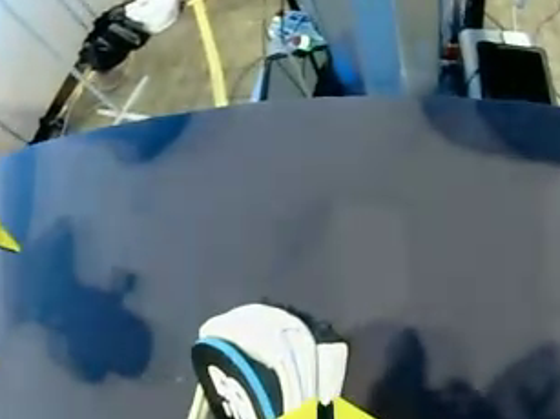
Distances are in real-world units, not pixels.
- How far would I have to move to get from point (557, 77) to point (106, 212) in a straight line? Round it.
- 59 inches.
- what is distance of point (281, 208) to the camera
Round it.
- 14 inches.
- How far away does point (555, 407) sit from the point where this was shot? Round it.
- 8 inches.
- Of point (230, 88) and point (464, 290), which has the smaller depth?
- Point (464, 290).
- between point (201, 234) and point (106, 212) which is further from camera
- Point (106, 212).
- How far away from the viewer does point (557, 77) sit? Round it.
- 44 inches.
